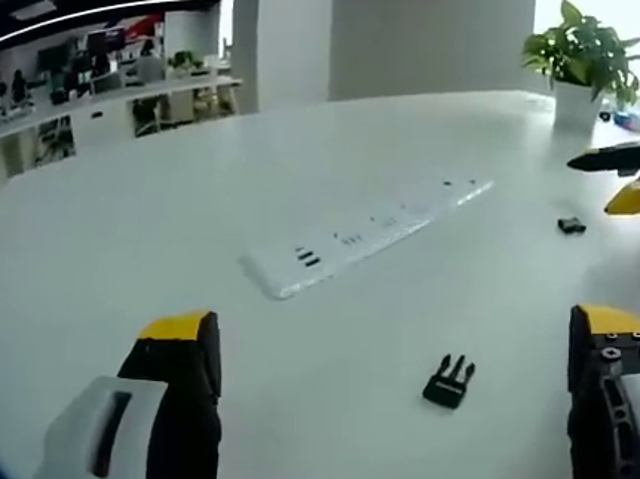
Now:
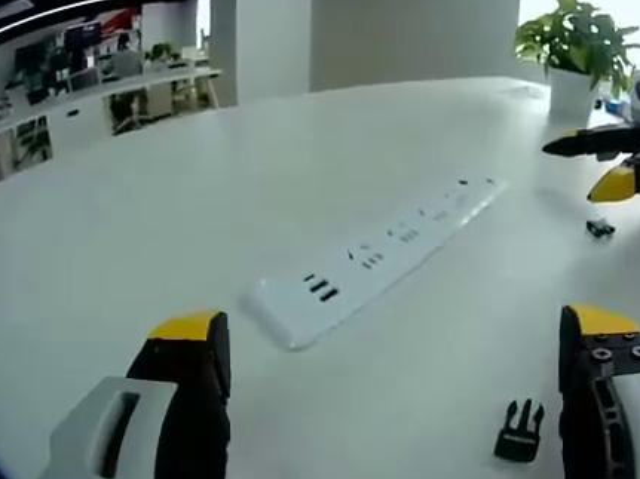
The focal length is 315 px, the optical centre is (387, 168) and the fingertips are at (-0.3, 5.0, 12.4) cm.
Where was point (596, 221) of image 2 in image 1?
[568, 220]
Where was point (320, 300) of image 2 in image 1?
[305, 265]
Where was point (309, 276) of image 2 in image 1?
[299, 248]
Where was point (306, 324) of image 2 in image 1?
[291, 280]
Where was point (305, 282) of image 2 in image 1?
[295, 252]
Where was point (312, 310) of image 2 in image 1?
[298, 272]
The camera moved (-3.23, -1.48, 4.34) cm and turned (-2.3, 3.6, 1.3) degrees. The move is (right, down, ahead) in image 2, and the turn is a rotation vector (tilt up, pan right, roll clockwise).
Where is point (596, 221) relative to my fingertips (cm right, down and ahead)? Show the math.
In image 1: (568, 220)
Lens distortion: too large to triangulate
Estimated depth ≈ 25.6 cm
Right of the camera ≈ 20.4 cm
Down from the camera ≈ 5.2 cm
From the fingertips = (right, down, depth) - fingertips = (20.4, 5.2, 25.6) - (-0.3, 5.0, 12.4) = (20.7, 0.2, 13.2) cm
Would the fingertips close on that exact spot? no
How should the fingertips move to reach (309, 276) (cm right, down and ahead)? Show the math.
In image 1: (299, 248)
Lens distortion: small
Without the rotation = (299, 248) rotated by (2.3, -3.6, -1.3) degrees = (280, 238)
Parallax in y = 238 - 276 = -38 px
Pixels from centre = 238 - 168 = 70 px
Depth = (focal length × move down - pixels from centre × move ahead) / parallax = (315 × (-1.48) - 70 × 4.34) / (-38) = (-466.2 - 303.8) / (-38) = -770 / (-38) = 20.3 cm
Right of the camera ≈ -5.3 cm
Down from the camera ≈ 7.4 cm
From the fingertips = (right, down, depth) - fingertips = (-5.3, 7.4, 20.3) - (-0.3, 5.0, 12.4) = (-5.0, 2.4, 7.9) cm
Would the fingertips close on that exact spot? no
